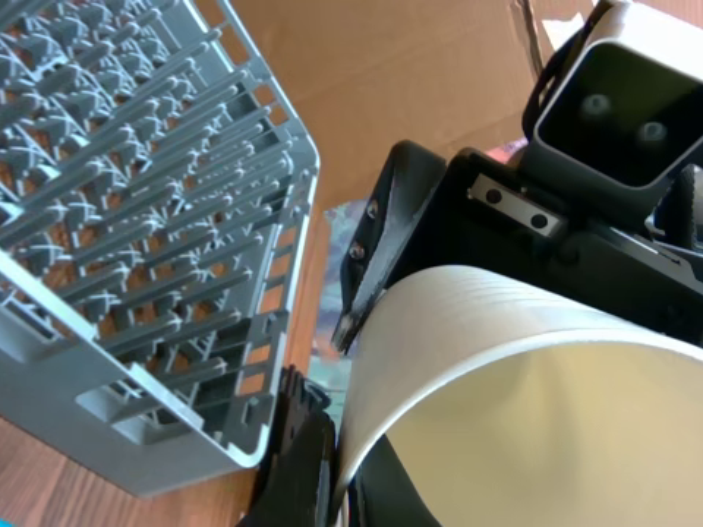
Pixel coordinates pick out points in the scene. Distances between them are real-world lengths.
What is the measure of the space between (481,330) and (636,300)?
0.400 feet

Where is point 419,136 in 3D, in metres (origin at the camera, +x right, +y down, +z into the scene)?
(0.115, -0.215, 0.812)

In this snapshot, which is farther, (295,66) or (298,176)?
(295,66)

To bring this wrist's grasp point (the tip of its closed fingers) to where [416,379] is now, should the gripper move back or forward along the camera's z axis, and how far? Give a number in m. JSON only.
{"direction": "back", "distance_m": 0.021}

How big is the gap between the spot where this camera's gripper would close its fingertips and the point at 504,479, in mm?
56

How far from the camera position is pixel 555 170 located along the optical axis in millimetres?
175

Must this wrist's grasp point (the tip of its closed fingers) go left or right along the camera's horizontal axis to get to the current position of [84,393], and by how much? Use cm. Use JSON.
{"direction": "left", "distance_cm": 15.8}

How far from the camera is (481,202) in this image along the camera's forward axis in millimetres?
192

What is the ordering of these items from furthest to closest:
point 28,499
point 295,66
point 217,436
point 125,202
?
point 295,66
point 125,202
point 217,436
point 28,499

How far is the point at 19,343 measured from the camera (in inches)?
10.15

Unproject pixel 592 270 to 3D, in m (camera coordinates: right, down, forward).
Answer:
(0.087, 0.002, 0.174)

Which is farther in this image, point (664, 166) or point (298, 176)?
point (298, 176)

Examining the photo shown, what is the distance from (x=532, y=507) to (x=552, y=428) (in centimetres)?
2.0

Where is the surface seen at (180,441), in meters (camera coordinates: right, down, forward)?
(-0.114, 0.118, 0.313)

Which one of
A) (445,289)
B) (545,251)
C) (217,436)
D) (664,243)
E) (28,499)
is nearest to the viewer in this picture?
(445,289)

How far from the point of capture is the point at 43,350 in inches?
10.28

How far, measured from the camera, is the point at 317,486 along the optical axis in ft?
0.21

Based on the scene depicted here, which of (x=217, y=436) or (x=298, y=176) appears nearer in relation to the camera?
(x=217, y=436)

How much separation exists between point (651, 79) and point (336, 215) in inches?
31.11

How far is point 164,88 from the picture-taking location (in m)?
0.50

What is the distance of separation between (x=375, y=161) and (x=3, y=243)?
2.033 feet

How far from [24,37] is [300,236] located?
314 millimetres

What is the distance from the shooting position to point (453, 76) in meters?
0.75

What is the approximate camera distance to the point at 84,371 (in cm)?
26.7

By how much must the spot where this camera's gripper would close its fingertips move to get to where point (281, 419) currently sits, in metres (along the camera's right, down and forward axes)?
(-0.076, 0.143, 0.444)

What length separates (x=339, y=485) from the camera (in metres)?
0.07

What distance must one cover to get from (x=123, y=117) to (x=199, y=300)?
18.7cm
